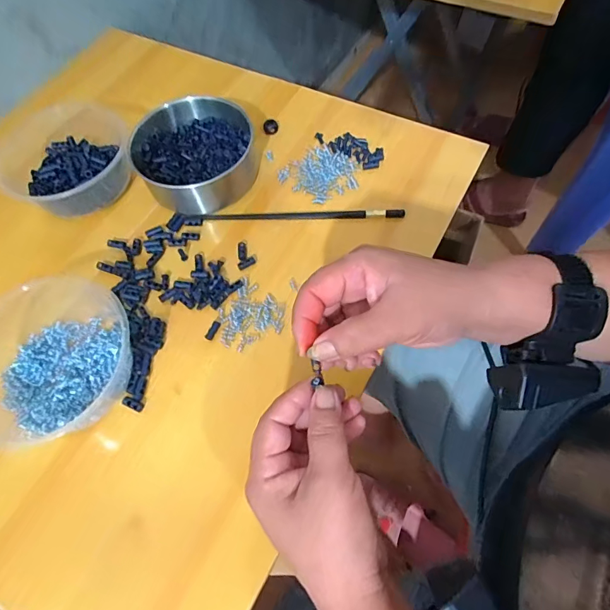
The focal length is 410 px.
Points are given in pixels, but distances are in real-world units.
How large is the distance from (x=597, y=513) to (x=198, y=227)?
0.397m

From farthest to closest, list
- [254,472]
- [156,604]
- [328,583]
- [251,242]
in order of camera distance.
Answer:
[251,242]
[156,604]
[254,472]
[328,583]

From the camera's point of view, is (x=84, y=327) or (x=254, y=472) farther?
(x=84, y=327)

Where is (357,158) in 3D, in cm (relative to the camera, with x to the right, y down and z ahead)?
(6.0, -16.7, 46.7)

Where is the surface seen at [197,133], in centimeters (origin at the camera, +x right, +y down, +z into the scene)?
(-12.5, -19.8, 47.5)

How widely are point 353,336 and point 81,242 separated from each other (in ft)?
1.122

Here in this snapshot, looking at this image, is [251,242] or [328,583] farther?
[251,242]

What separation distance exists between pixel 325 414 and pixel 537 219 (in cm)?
92.5

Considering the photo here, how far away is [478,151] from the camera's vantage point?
462 mm

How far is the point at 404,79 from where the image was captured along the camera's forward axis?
1.003 m

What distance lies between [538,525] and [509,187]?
0.885 metres

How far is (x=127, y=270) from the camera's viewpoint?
41.6 cm

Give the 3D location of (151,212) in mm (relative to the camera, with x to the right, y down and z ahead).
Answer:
(-167, -100, 444)

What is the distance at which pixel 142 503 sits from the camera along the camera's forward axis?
0.324 meters

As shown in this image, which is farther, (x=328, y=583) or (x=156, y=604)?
(x=156, y=604)

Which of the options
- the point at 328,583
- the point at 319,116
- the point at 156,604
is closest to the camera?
the point at 328,583

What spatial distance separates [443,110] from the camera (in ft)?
3.445

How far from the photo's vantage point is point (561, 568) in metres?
0.221

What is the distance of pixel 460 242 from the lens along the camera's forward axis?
804 millimetres

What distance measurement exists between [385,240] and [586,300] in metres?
0.206

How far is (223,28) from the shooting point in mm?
766

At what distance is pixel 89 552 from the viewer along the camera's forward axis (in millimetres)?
305

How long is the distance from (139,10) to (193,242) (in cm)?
45.2
